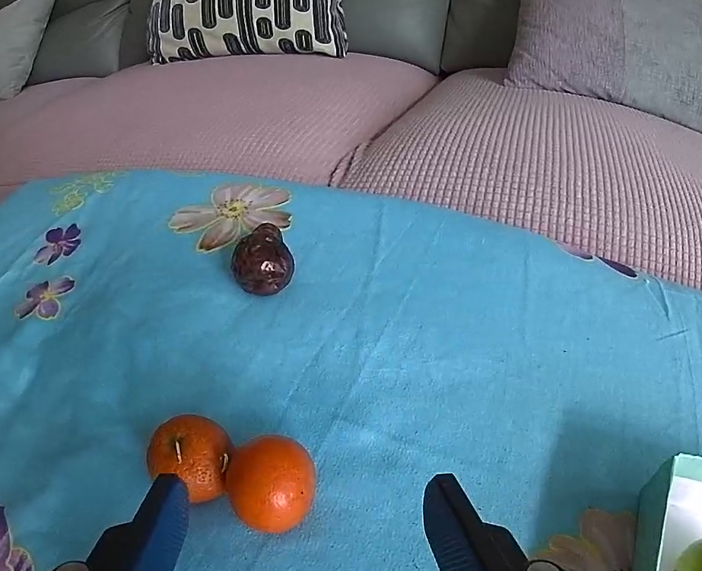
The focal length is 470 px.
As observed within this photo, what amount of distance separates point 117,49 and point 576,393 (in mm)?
1269

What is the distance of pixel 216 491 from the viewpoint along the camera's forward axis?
15.9 cm

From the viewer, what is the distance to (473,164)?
0.39 meters

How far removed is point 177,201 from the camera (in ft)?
1.10

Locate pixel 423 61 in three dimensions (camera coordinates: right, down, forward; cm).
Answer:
(14.4, -43.0, 81.1)

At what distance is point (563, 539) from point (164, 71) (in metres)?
0.83

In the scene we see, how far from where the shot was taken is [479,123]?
0.46 metres

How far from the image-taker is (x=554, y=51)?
0.55 m

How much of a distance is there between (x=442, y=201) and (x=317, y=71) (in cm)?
38.7

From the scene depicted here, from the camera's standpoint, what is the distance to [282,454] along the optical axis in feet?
0.50

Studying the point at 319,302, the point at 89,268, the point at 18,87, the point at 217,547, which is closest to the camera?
the point at 217,547

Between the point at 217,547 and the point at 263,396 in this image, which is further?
the point at 263,396

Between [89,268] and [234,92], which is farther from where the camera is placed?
[234,92]

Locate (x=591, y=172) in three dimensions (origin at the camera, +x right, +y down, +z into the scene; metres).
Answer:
(0.218, -0.109, 0.377)

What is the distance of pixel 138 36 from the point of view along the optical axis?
38.13 inches

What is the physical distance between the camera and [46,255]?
0.29m

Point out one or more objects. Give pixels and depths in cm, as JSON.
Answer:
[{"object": "dark wrinkled date", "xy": [262, 268], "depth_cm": 24.2}, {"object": "green-rimmed white tray", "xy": [657, 509], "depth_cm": 13.1}]

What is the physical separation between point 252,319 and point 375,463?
0.340 ft
